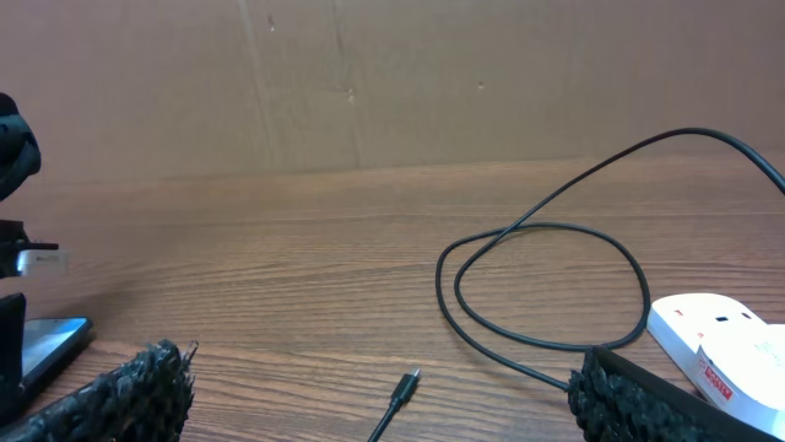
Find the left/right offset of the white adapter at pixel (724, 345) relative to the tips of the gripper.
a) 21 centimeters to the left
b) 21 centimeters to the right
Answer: b
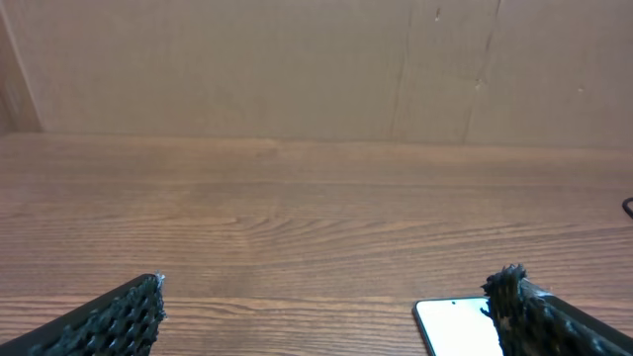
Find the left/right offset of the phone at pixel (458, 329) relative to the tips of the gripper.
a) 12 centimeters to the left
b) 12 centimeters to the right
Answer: b
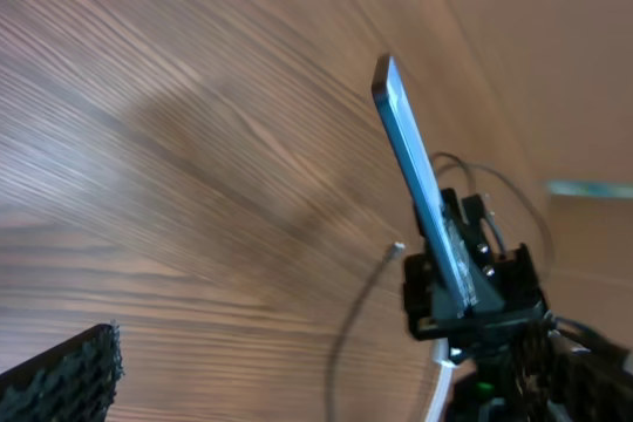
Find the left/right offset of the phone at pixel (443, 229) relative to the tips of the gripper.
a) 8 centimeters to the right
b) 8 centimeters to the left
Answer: a
